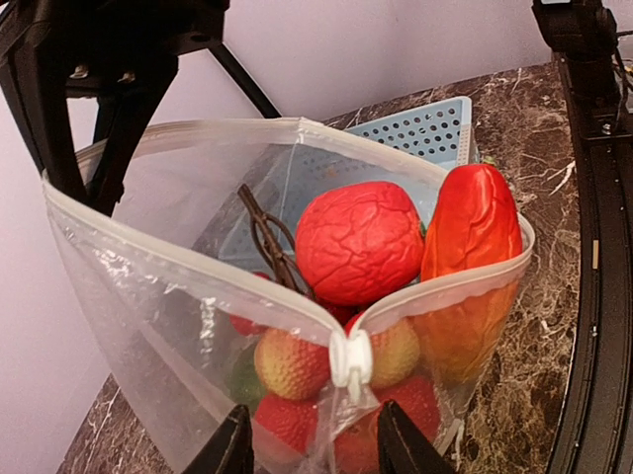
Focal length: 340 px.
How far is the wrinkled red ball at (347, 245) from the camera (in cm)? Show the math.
True size ≈ 6.0 cm
Endpoints: (296, 254), (421, 234)
Size in pixels = √((421 − 296)² + (254 − 234)²) = 127 px
Depth = focal length × true size / size in pixels = 340 × 6.0 / 127 = 16.1 cm
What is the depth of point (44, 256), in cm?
52.8
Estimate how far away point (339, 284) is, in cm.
15.2
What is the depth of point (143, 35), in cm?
9.9
